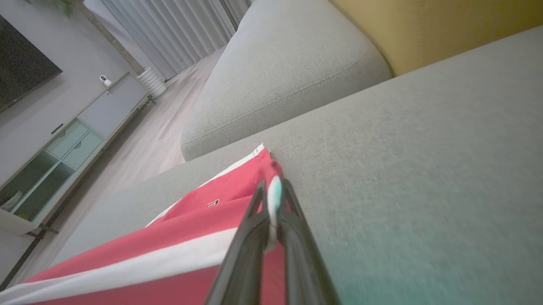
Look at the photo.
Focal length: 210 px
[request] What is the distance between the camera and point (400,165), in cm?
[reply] 16.8 cm from the camera.
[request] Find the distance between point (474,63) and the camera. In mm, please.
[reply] Estimated at 216 mm.
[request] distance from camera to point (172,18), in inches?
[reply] Estimated at 120.4 in.
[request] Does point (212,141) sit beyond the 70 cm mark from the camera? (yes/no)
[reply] no
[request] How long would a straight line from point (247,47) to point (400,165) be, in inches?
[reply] Roughly 29.7 in.
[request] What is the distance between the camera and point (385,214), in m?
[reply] I'd estimate 0.149 m.
